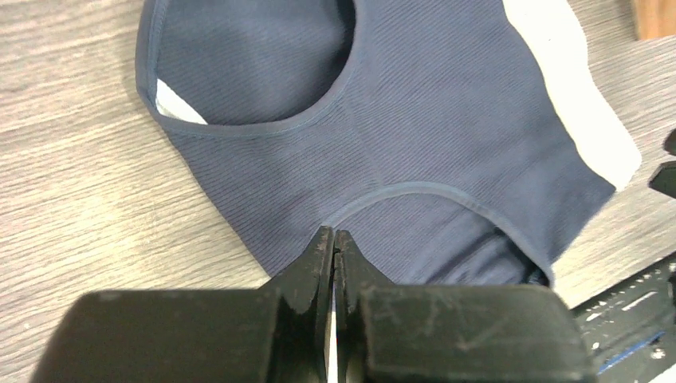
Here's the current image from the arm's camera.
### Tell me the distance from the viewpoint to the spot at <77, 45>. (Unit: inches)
~5.7 in

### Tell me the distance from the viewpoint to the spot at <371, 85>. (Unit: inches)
~7.3 in

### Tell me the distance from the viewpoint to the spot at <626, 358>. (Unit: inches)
~11.8 in

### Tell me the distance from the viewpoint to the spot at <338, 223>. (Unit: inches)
~7.7 in

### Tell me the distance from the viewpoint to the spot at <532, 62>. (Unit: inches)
~8.6 in

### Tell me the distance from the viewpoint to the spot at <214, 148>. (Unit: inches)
~6.6 in

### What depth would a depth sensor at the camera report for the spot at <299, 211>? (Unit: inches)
~7.4 in

